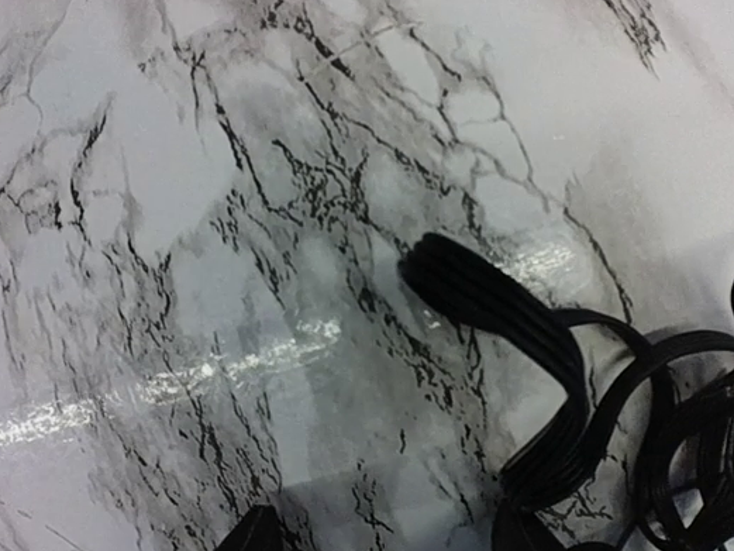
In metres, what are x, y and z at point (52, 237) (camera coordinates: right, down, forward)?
(-0.076, -0.009, 0.100)

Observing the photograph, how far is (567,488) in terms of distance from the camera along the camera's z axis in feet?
0.299

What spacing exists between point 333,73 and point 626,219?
2.84 inches

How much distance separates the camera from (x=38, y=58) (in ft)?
0.340

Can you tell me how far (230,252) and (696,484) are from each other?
0.399ft

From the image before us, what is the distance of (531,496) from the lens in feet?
0.301

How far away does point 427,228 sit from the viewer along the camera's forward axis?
9.8 centimetres

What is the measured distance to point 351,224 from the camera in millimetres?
98

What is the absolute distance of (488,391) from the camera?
3.76 inches

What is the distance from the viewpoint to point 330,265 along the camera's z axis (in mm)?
98

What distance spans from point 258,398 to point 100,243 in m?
0.051

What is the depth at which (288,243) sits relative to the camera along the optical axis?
9.8 centimetres

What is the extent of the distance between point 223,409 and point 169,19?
0.094 metres

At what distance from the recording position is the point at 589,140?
3.85 inches

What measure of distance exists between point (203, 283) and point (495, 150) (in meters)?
0.068

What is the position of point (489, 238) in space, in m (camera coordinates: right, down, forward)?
(0.025, -0.008, 0.097)

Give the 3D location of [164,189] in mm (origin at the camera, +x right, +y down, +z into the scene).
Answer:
(-45, -19, 100)

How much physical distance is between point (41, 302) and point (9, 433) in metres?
0.037
